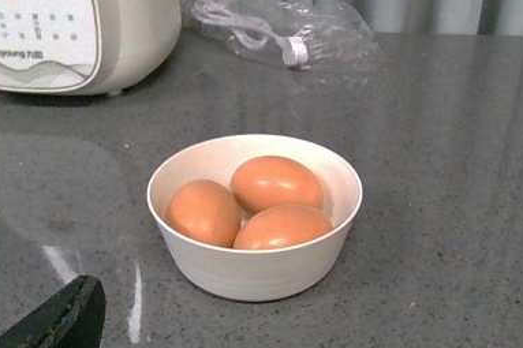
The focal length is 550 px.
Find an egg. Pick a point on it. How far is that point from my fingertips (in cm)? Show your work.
Where the fingertips would meet: pixel (312, 291), depth ≈ 10.0 cm
Egg: pixel (204, 213), depth ≈ 29.1 cm
Forward = object depth - fingertip depth = 29.1 - 10.0 = 19.1 cm
Right of the fingertips ≈ -4.3 cm
Down from the fingertips ≈ 0.1 cm
Distance = sqrt(forward^2 + right^2 + down^2) = sqrt(19.1^2 + (-4.3)^2 + 0.1^2) = 19.6 cm
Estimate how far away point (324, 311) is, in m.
0.284
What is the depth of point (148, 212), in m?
0.361
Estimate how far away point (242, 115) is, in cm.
49.4
